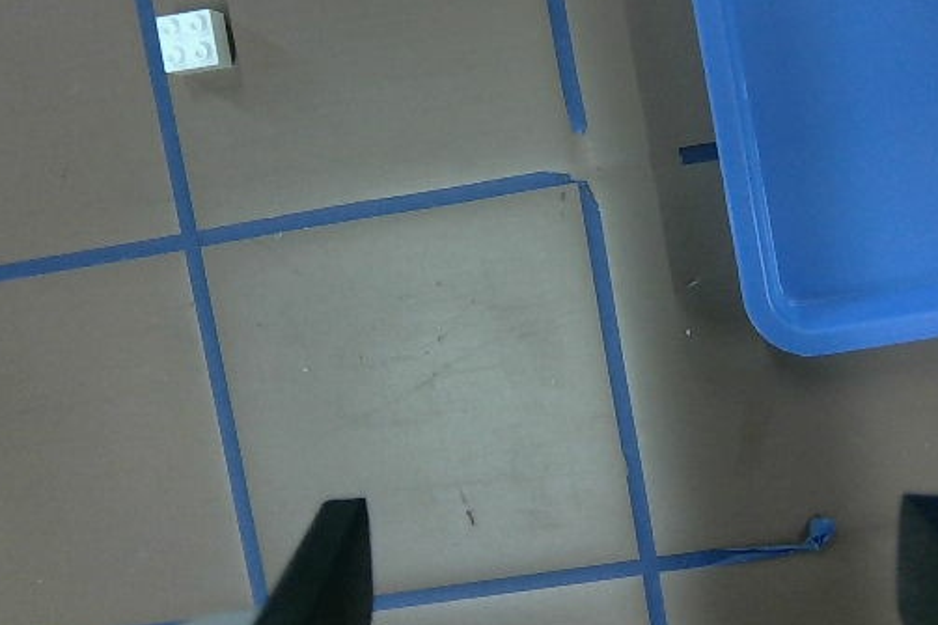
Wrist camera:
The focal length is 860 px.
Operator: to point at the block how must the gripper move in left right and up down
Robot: Correction is 23.1 cm to the left and 10.6 cm up.
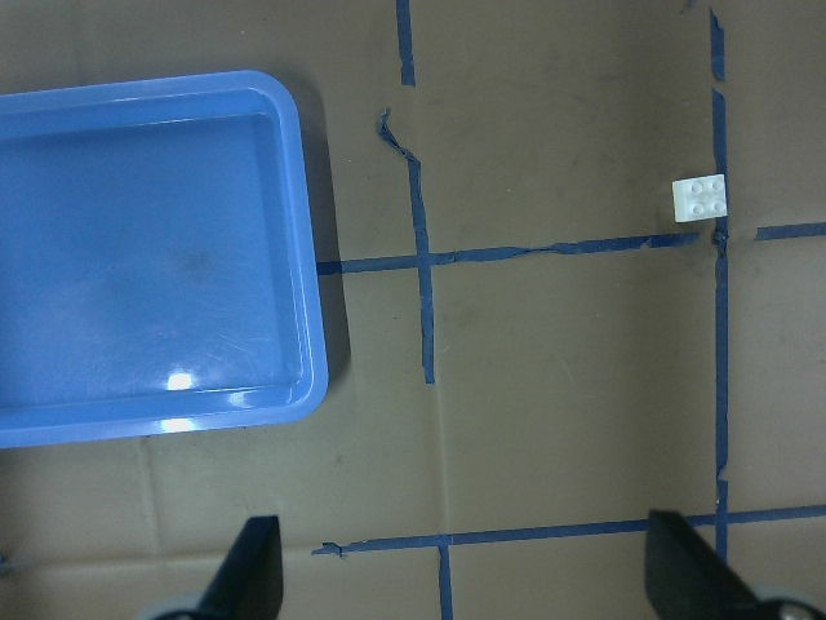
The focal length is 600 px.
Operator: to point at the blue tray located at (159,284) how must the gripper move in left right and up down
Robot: Correction is 22.0 cm to the left and 4.2 cm up.
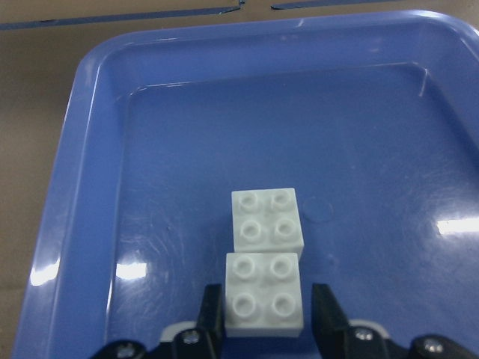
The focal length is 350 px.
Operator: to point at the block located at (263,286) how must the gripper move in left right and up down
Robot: Correction is 0.2 cm to the left and 1.5 cm up.
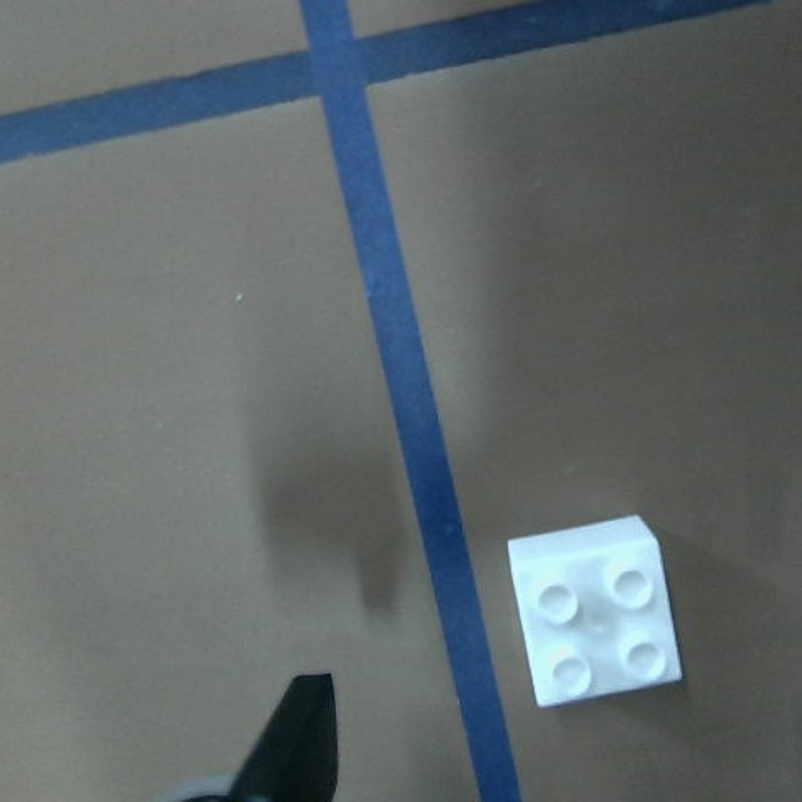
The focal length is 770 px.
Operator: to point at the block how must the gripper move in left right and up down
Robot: Correction is 0.4 cm to the right and 1.7 cm up.
